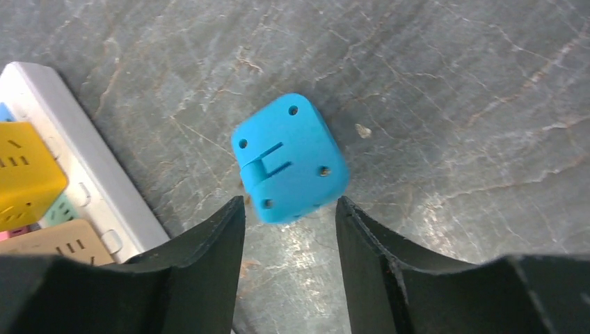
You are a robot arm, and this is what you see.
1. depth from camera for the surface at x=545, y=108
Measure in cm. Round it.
15 centimetres
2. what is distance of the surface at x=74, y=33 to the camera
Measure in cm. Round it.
24 centimetres
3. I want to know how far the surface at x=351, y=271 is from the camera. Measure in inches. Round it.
4 inches
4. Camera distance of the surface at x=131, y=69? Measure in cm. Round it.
22 centimetres
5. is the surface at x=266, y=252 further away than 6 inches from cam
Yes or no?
yes
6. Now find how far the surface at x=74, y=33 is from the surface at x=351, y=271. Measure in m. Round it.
0.28 metres
